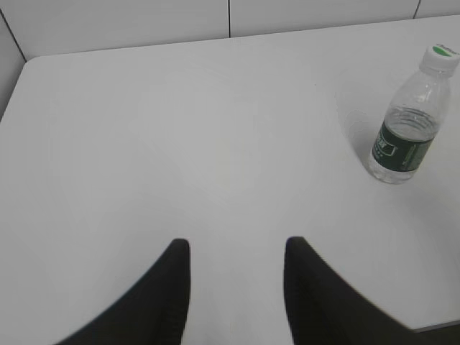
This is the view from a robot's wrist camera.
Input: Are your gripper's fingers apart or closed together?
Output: The gripper's two fingers are apart, with a gap between them.
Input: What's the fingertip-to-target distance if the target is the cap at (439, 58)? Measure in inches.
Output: approx. 12.3 inches
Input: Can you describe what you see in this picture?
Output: I see a mostly bare white tabletop with a clear, green-labelled plastic bottle on the right and two dark gripper fingers at the bottom.
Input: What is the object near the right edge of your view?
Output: It is a clear plastic bottle with a dark green label.
